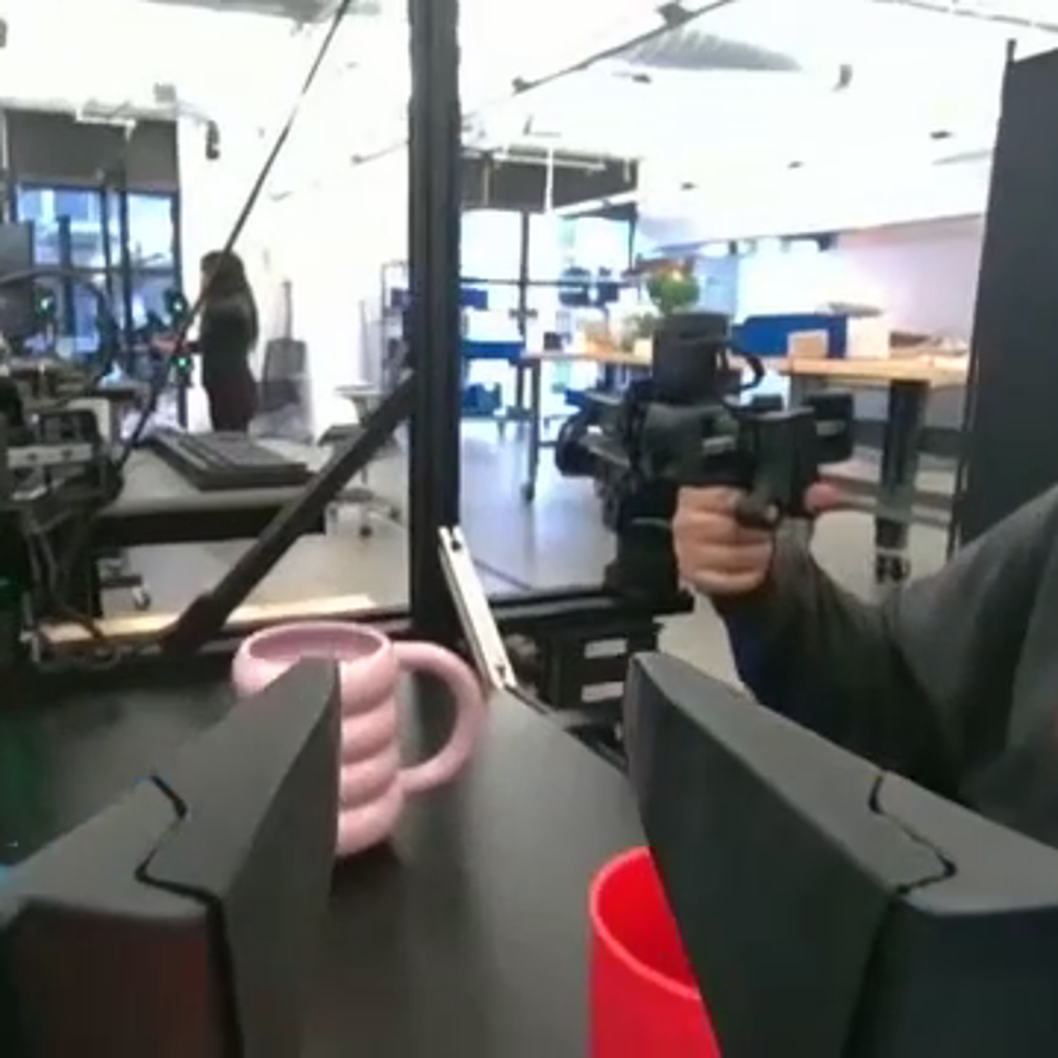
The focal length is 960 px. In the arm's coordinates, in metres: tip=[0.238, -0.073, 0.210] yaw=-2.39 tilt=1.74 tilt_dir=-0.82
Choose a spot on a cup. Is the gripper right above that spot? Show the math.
Cup: at (645, 997)
Going straight down, the gripper lands: below the image
Error right in the image: about 0.057 m
Error up in the image: about 0.131 m
Image right, in the arm's axes = (cos(yaw), sin(yaw)) = (cos(-2.39), sin(-2.39)) = (-0.731, -0.683)
Image up, in the arm's axes = (-sin(yaw), cos(yaw)) = (0.683, -0.731)
Move = error right * image right + error up * image up = 0.057 * (-0.731, -0.683) + 0.131 * (0.683, -0.731) = (0.048, -0.135) m
Goal = tip + move = (0.238, -0.073) + (0.048, -0.135) = (0.286, -0.208) m
Length of the move = sqrt(0.048^2 + (-0.135)^2) = 0.143 m
Lined up (within 0.02 m)? 0.143 >= 0.02, so no
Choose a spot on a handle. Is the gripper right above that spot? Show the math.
Handle: at (424, 659)
Going straight down, the gripper lands: below the image
Error right in the image: about 0.000 m
Error up in the image: about 0.391 m
Image right, in the arm's axes = (cos(yaw), sin(yaw)) = (cos(-2.39), sin(-2.39)) = (-0.731, -0.683)
Image up, in the arm's axes = (-sin(yaw), cos(yaw)) = (0.683, -0.731)
Move = error right * image right + error up * image up = 0.000 * (-0.731, -0.683) + 0.391 * (0.683, -0.731) = (0.267, -0.286) m
Goal = tip + move = (0.238, -0.073) + (0.267, -0.286) = (0.505, -0.359) m
Length of the move = sqrt(0.267^2 + (-0.286)^2) = 0.391 m
Lined up (within 0.02 m)? 0.391 >= 0.02, so no
